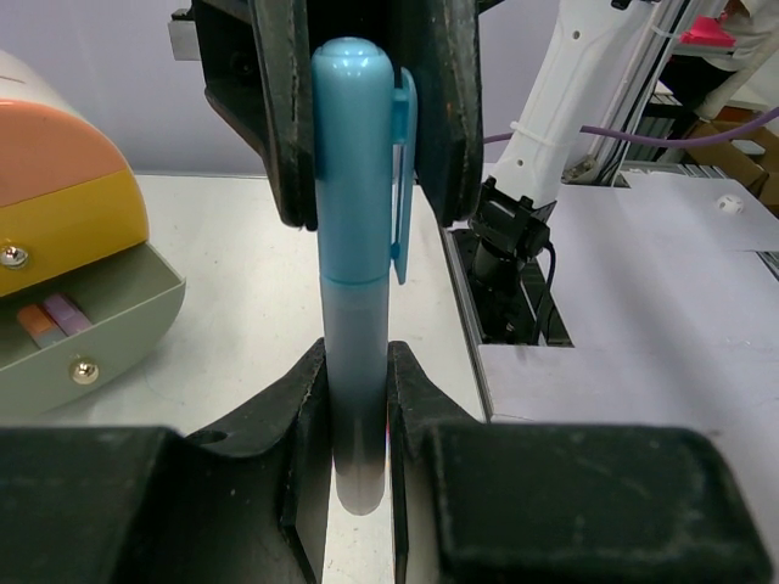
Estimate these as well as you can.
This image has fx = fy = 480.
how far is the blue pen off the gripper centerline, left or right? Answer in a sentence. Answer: Centering the tool tip on the blue pen calls for a sideways translation of 0.3cm right.
